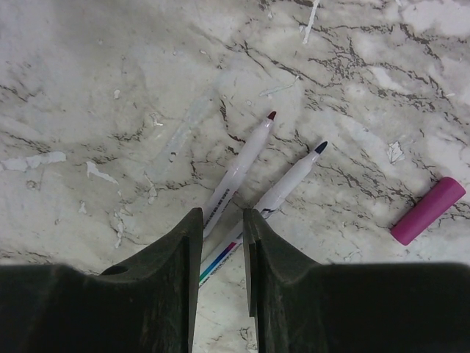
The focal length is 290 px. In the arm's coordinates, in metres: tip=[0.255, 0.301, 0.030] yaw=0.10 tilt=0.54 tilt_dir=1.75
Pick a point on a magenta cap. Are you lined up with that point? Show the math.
Magenta cap: at (448, 190)
Where the gripper would land: (224, 206)
Error right in the image ~ 0.114 m
Error up in the image ~ 0.013 m
Image right, in the arm's axes = (cos(yaw), sin(yaw)) = (cos(0.10), sin(0.10)) = (0.995, 0.100)
Image up, in the arm's axes = (-sin(yaw), cos(yaw)) = (-0.100, 0.995)
Move = error right * image right + error up * image up = 0.114 * (0.995, 0.100) + 0.013 * (-0.100, 0.995) = (0.112, 0.024) m
Goal = tip + move = (0.255, 0.301) + (0.112, 0.024) = (0.367, 0.325) m
Length of the move = sqrt(0.112**2 + 0.024**2) = 0.115 m
Lined up (within 0.02 m)? 0.115 >= 0.02, so no
